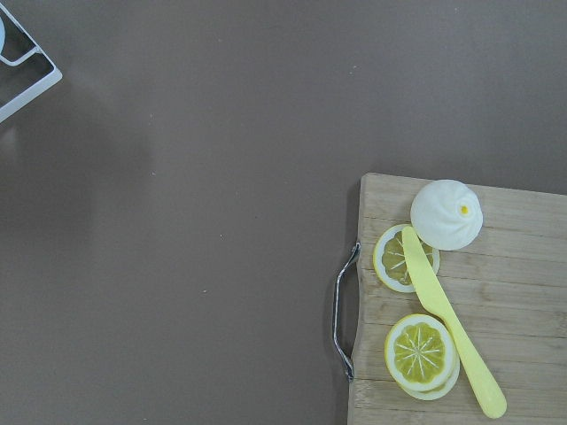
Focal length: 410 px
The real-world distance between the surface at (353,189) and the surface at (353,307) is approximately 4.2 in.
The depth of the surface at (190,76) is 14.7 in.
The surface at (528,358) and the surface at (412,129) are 9.0 in apart.
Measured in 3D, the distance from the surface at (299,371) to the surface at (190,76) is 10.9 in.
